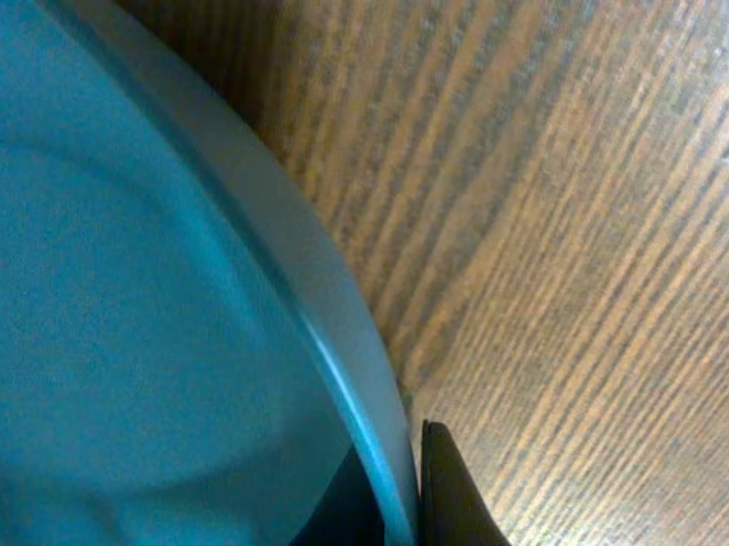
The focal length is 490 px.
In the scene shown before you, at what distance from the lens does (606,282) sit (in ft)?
0.272

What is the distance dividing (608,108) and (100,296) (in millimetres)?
108

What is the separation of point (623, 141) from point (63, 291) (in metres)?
0.119

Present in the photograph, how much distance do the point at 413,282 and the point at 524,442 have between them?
41mm

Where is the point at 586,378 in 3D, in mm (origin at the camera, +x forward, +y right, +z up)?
(91, 42, -20)

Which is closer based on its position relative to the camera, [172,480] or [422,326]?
[422,326]

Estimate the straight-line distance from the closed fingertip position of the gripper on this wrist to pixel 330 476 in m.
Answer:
0.021

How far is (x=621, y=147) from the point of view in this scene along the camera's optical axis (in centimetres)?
7.4

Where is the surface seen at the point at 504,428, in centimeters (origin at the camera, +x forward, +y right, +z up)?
(10.0, 2.9, -3.2)

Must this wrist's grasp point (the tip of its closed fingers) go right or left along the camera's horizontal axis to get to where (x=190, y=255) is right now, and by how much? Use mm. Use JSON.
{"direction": "left", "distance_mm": 40}

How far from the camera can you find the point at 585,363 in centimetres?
9.0

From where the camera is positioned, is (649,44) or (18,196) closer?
(649,44)

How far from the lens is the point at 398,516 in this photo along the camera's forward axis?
0.210 feet

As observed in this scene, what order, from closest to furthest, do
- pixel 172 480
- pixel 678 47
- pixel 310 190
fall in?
pixel 678 47, pixel 310 190, pixel 172 480

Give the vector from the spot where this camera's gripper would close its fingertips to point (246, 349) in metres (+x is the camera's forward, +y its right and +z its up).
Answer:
(0.012, -0.030, 0.018)

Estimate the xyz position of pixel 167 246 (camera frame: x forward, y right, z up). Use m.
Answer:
(0.102, -0.040, 0.005)

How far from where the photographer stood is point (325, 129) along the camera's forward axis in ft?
0.284

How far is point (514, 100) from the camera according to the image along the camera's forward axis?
0.250 feet

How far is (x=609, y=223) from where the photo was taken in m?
0.079

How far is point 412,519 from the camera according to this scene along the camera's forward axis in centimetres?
6.5

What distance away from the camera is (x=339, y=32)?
80 millimetres

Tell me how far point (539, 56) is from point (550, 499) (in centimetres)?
8.8

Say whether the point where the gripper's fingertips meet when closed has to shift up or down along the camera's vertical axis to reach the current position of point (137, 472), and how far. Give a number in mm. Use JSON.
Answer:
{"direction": "down", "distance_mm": 18}

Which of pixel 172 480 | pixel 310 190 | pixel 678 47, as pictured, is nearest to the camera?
pixel 678 47

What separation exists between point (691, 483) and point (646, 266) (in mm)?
48

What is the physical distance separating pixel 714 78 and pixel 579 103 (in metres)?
0.019
